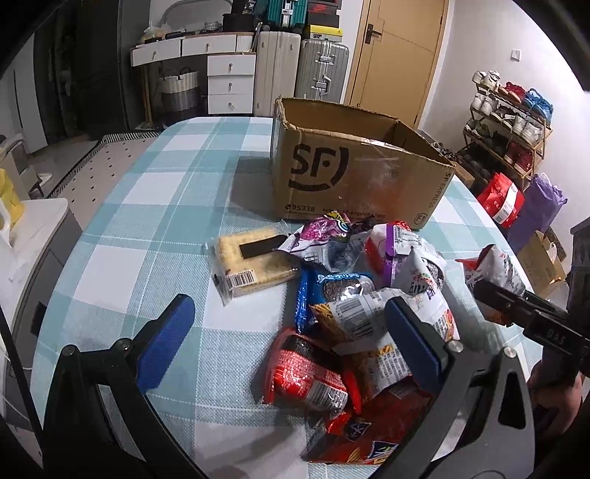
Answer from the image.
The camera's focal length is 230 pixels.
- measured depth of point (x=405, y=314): 87 mm
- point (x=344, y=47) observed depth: 1413 mm
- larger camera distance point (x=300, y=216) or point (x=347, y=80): point (x=347, y=80)
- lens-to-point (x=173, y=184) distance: 323 mm
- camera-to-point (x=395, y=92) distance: 2283 mm
